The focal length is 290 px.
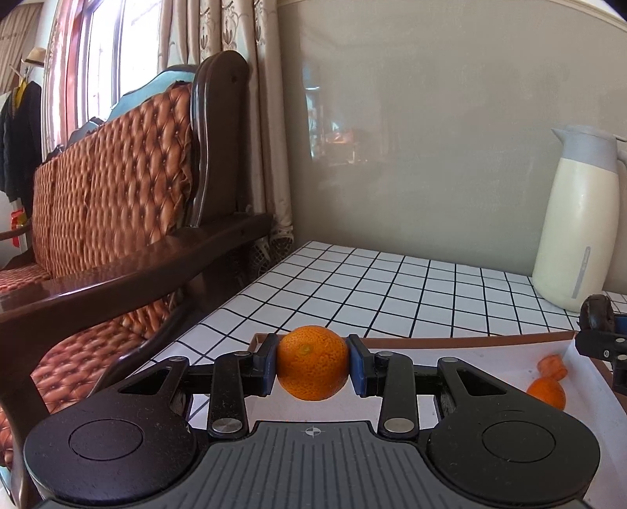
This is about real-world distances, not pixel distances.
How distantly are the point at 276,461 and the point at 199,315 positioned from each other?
0.483 metres

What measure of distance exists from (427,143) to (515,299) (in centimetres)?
29.9

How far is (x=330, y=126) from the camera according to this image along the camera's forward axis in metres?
0.519

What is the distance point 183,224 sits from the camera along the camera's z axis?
47.7 cm

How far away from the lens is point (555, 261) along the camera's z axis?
1.035 ft

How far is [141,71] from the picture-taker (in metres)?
0.822

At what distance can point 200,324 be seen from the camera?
0.336 metres

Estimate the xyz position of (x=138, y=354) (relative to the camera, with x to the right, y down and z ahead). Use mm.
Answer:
(-262, 125, 369)

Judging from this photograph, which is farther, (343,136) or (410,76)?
(343,136)

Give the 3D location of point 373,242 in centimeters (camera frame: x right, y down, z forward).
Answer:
(11.7, -5.6, 57.1)

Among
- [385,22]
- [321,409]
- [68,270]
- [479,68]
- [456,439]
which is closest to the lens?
[456,439]

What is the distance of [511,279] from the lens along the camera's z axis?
0.411 meters

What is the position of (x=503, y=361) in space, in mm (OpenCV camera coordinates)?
(177, 85, 223)

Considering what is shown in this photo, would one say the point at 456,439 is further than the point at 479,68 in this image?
No

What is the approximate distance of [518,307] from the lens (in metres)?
0.337

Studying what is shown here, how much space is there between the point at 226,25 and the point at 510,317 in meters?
0.737

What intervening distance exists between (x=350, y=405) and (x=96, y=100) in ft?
6.557

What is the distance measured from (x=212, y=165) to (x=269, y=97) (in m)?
0.179

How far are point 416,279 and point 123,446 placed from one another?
1.416 ft

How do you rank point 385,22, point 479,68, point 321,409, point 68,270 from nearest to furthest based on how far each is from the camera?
point 321,409
point 479,68
point 385,22
point 68,270

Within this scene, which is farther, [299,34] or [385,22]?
[299,34]

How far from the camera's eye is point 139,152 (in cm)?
49.7

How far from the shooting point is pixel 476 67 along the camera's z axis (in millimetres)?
354
